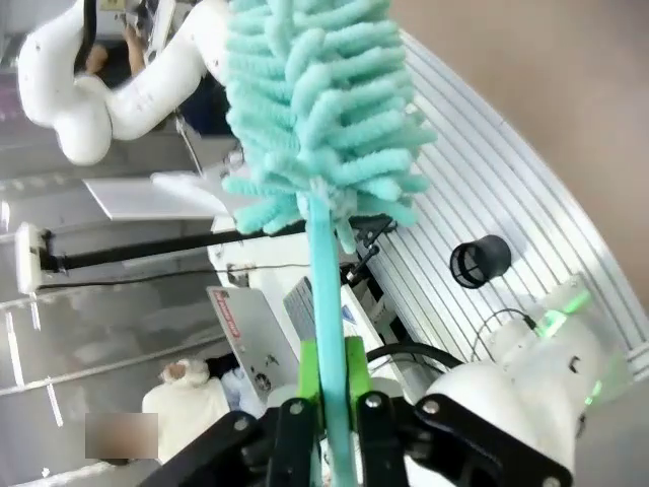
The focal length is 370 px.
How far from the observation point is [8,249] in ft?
6.684

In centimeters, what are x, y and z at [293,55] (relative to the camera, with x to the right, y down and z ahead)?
(-1.0, -6.6, 11.2)

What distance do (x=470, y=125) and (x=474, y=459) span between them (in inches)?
26.72

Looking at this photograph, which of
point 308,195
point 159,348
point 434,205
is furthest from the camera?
point 159,348

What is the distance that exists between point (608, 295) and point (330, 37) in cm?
62.1

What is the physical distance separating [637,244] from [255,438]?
48.0cm

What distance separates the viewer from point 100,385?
200.7 cm

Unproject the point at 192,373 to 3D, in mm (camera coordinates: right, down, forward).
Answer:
(-613, 572, 1556)

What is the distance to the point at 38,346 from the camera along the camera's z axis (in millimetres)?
1857

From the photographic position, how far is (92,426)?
1.165 m

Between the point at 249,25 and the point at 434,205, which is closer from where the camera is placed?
the point at 249,25

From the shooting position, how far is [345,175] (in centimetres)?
11.9

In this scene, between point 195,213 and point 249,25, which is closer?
point 249,25

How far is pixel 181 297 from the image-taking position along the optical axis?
2.761 m

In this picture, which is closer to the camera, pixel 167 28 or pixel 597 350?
pixel 597 350

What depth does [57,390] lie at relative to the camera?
1779 mm

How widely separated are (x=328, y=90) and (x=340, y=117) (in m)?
0.010

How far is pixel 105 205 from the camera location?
26.30 inches

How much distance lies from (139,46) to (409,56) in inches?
91.10

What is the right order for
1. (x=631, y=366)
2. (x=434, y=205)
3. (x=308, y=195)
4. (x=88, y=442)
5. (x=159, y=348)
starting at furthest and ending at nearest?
(x=159, y=348)
(x=88, y=442)
(x=434, y=205)
(x=631, y=366)
(x=308, y=195)

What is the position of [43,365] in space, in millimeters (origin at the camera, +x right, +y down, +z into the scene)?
(-1855, 760, 1815)

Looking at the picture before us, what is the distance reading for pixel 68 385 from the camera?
1.851 meters
